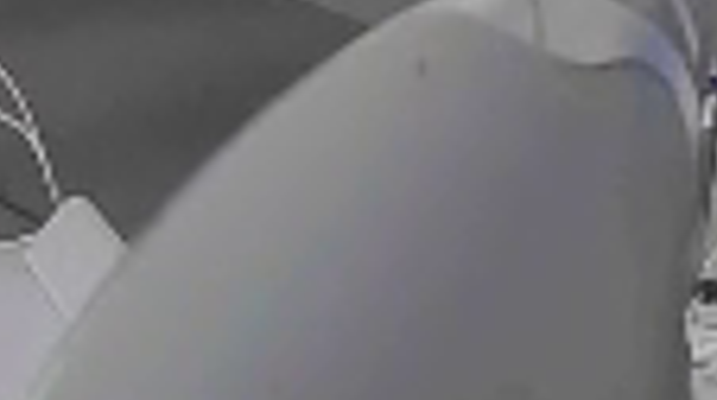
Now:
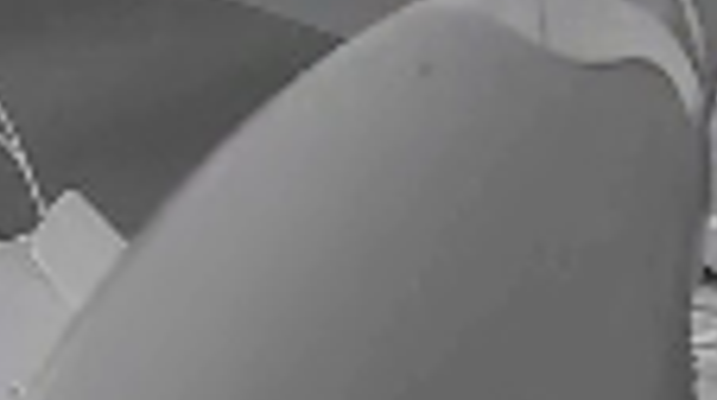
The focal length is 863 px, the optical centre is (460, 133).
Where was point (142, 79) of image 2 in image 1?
[186, 68]
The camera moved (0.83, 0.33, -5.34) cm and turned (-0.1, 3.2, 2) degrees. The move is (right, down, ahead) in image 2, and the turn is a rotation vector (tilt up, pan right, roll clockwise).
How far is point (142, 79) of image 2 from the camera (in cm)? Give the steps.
Same point in image 1: (186, 68)
Lens distortion: too large to triangulate
Depth ≈ 126.0 cm
